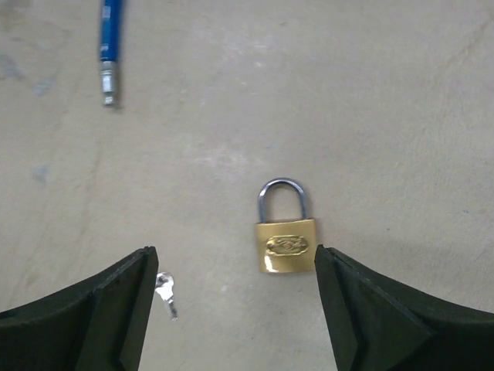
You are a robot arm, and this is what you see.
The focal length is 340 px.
Does nudging the key @ (x=168, y=299) toward the right edge of the picture mean closing in on the brass padlock @ (x=286, y=239) sideways?
1: no
2: yes
2
Does the key @ (x=168, y=299) appear somewhere other than left of the photo's centre?
1: no
2: yes
1
If pixel rows were numbered from the bottom of the photo upward, which of the key @ (x=168, y=299) or the brass padlock @ (x=286, y=239) would sit on a higher-numbered row?
1: the key
2: the brass padlock
2
